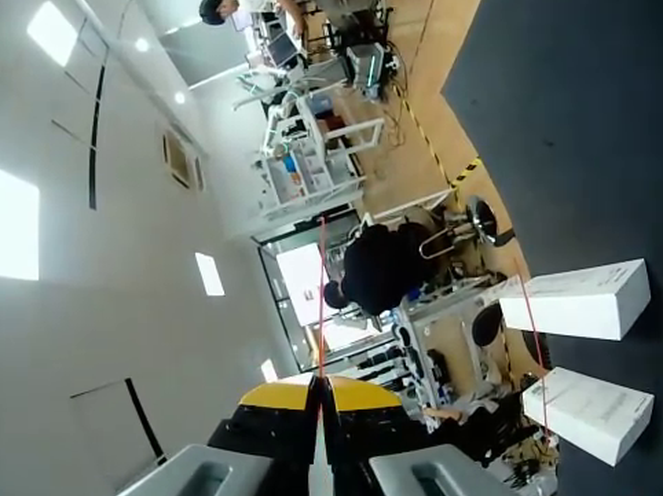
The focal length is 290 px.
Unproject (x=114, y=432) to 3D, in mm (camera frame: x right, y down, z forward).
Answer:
(-1261, 1086, 1078)

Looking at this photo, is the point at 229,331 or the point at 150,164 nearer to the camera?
the point at 150,164

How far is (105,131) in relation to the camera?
1902 millimetres

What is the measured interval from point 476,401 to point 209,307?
3.017 m

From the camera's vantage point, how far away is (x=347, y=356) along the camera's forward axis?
5839mm

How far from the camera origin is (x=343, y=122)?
4.509m

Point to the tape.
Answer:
(321, 313)

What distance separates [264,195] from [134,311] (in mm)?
3164

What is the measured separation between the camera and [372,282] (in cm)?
158.1

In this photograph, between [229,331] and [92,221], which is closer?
[92,221]

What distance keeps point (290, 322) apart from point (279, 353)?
78.0 cm

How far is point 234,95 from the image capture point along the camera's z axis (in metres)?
5.037

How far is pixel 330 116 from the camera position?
477.4 cm

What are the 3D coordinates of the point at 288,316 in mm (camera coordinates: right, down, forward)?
(-947, 1511, 6207)

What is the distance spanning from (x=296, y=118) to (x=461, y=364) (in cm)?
484.4

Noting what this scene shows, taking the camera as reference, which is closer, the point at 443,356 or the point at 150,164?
the point at 150,164

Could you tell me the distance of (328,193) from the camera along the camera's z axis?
467.5 cm

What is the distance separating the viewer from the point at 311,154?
4614 millimetres
